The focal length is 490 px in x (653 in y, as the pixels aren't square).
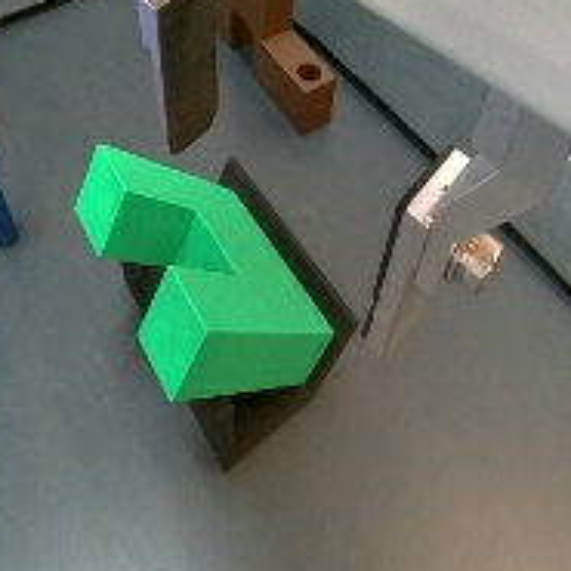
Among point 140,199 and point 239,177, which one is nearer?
point 140,199

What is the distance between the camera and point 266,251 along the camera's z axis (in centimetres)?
27.7

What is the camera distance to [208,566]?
0.228 meters

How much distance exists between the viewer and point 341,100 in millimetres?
414

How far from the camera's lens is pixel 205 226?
0.806 ft

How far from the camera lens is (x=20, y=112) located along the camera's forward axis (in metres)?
0.380

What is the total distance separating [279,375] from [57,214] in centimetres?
19.3

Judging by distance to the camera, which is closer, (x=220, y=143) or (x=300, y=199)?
(x=300, y=199)

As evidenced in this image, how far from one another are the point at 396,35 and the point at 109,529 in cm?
34.6

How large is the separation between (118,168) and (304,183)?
0.552 ft

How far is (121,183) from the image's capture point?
0.215 metres

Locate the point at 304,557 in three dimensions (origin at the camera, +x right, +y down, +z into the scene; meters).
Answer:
(0.009, 0.100, 0.235)

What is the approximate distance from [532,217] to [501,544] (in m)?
0.170

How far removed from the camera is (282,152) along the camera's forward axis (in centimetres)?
37.7

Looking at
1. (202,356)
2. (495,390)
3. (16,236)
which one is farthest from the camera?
(16,236)

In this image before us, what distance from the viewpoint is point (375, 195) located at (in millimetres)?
362

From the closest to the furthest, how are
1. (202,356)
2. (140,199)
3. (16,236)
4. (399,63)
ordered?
(202,356) → (140,199) → (16,236) → (399,63)

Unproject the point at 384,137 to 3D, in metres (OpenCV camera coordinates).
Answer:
(0.078, -0.088, 0.394)

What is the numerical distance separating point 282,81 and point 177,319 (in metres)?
0.238

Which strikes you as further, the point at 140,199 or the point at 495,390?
the point at 495,390

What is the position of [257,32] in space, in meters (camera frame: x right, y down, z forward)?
(-0.023, -0.153, 0.394)

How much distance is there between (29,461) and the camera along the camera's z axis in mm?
244

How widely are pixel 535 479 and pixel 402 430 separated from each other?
0.071 m
